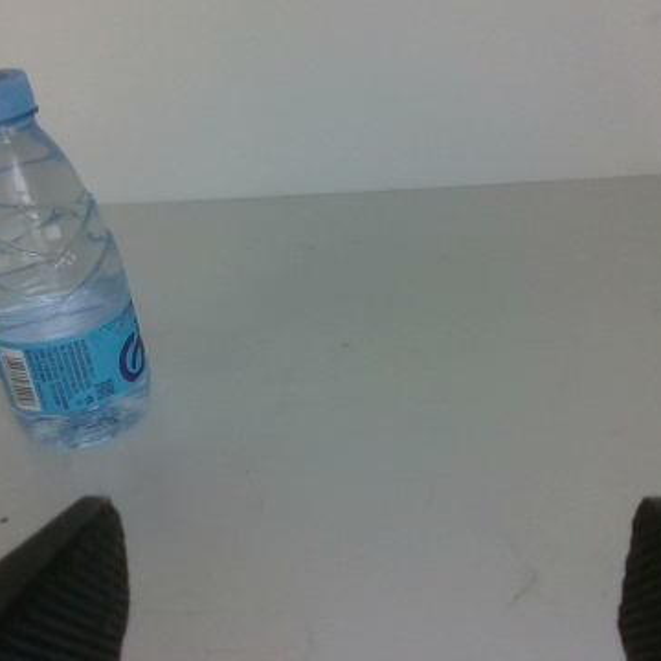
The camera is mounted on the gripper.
How far do I need to slide sideways to line up with the bottle? Tell me briefly.

Estimate: 12.6 centimeters to the left.

After a 16 centimeters push forward along its pointing axis, is the end effector still shy of the bottle?

yep

